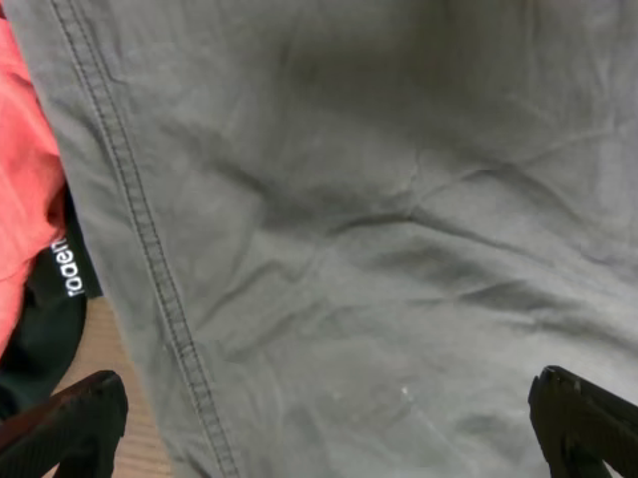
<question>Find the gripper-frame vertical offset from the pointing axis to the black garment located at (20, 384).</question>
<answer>down 90 mm</answer>
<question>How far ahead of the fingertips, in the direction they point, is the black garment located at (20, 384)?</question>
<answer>~92 mm</answer>
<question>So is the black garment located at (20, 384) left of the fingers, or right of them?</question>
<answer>left</answer>
